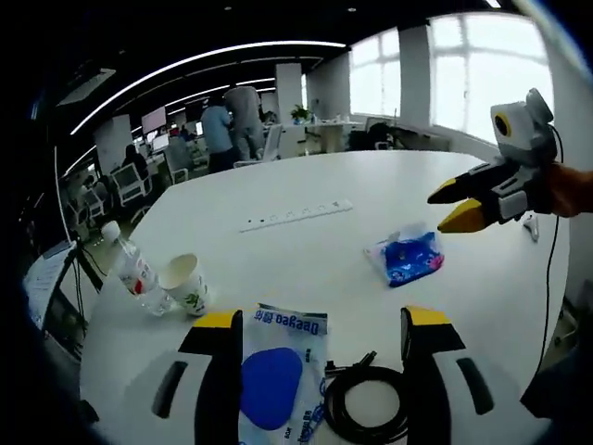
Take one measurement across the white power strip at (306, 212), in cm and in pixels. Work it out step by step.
Physical size: about 29.1 cm
Edge pixels: (242, 226), (351, 203)
Size in pixels = sqrt((351 - 242)^2 + (226 - 203)^2) = 111 px
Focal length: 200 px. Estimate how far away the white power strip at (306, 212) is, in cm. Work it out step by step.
Distance = focal length * physical size / size in pixels = 200 * 29.1 / 111 = 52.4 cm
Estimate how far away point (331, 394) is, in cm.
15.8
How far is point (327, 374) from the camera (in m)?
0.181
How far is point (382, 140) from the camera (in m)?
2.272
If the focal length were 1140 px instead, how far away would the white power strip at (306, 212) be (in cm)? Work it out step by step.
Distance = focal length * physical size / size in pixels = 1140 * 29.1 / 111 = 298.9 cm
